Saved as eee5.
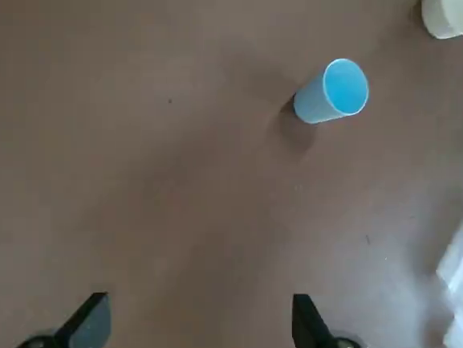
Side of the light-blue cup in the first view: right.
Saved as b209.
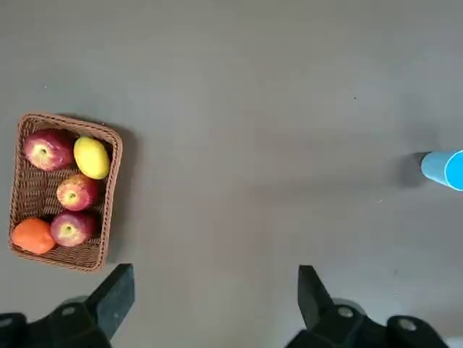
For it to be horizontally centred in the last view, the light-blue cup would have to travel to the left.
